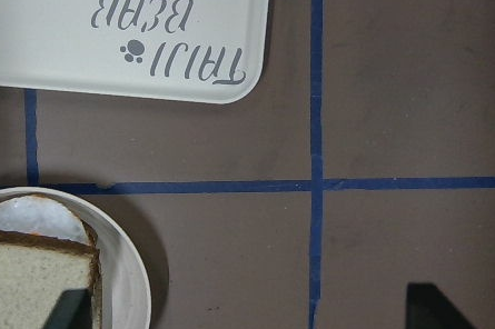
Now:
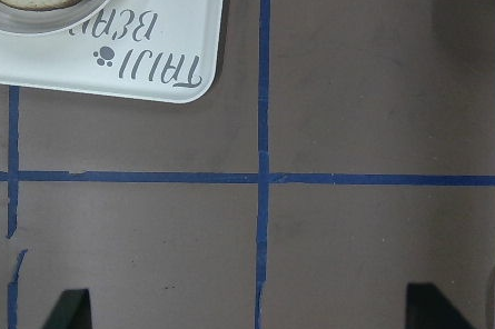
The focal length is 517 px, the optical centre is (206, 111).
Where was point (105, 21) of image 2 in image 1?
[132, 11]
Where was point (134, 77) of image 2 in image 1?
[167, 74]
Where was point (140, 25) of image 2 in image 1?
[174, 13]
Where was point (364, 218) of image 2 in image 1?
[430, 226]
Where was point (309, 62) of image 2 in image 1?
[369, 53]
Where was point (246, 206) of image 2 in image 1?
[298, 217]
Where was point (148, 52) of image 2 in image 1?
[183, 45]
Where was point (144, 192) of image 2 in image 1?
[182, 205]
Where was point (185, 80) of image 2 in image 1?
[226, 77]
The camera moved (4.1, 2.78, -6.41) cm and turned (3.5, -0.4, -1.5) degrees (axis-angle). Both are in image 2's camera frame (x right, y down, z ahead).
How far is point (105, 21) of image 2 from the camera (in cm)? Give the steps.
Same point in image 1: (132, 11)
Lens distortion: small
Without the rotation = (132, 11) rotated by (-3.5, 0.4, 1.5) degrees = (139, 42)
Disparity in x = 139 - 105 = 34 px
Pixels from centre = 139 - 206 = -67 px
Depth = (focal length · move right - pixels from centre · move ahead) / disparity = (517 · 4.1 - (-67) · (-6.41)) / 34 = (2119.7 - 429.47) / 34 = 1690.23 / 34 = 49.7 cm
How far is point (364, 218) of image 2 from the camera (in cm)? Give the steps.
Same point in image 1: (430, 226)
Lens distortion: small
Without the rotation = (430, 226) rotated by (-3.5, 0.4, 1.5) degrees = (434, 266)
Disparity in x = 434 - 364 = 70 px
Pixels from centre = 434 - 206 = 228 px
Depth = (focal length · move right - pixels from centre · move ahead) / disparity = (517 · 4.1 - 228 · (-6.41)) / 70 = (2119.7 - (-1461.48)) / 70 = 3581.18 / 70 = 51.2 cm
